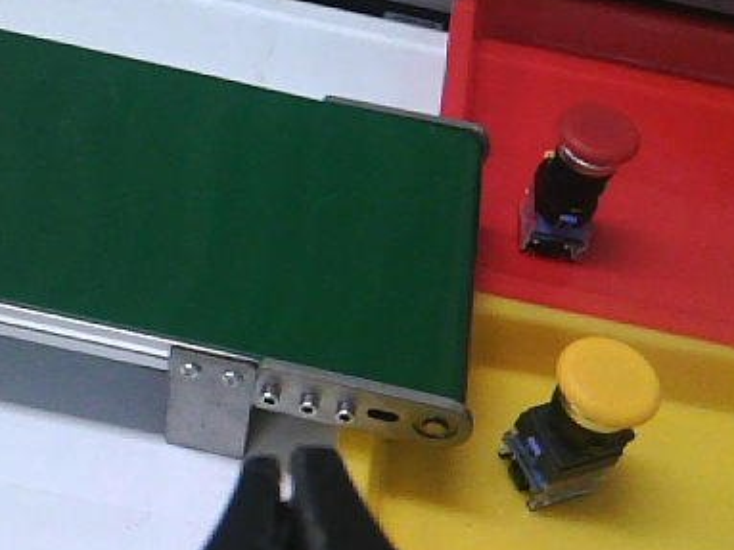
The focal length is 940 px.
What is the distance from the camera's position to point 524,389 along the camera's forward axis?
437 mm

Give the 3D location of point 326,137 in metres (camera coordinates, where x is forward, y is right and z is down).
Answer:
(0.418, -0.018, -0.061)

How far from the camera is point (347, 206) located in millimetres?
395

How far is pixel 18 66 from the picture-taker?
412 millimetres

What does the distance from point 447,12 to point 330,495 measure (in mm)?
542

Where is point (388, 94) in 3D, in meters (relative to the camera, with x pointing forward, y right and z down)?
(0.558, 0.012, -0.106)

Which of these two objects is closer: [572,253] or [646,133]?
[572,253]

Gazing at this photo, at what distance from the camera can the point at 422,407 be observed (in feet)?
1.117

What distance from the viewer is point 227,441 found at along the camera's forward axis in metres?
0.382

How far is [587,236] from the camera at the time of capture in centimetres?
47.7

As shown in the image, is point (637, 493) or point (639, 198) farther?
point (639, 198)

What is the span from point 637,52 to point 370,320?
0.330 m

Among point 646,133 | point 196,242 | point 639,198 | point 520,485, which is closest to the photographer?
point 196,242

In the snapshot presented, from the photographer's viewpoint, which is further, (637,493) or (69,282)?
(637,493)

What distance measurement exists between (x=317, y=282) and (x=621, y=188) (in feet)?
0.770

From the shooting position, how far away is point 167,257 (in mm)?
362

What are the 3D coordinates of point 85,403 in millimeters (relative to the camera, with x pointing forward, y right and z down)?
(393, -120, 55)

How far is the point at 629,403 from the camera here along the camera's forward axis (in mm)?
347

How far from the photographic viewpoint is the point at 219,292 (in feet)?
1.167

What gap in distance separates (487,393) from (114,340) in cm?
17.6

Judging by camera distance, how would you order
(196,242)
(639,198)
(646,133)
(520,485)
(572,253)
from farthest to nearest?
(646,133)
(639,198)
(572,253)
(520,485)
(196,242)

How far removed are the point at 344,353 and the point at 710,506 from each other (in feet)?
0.587
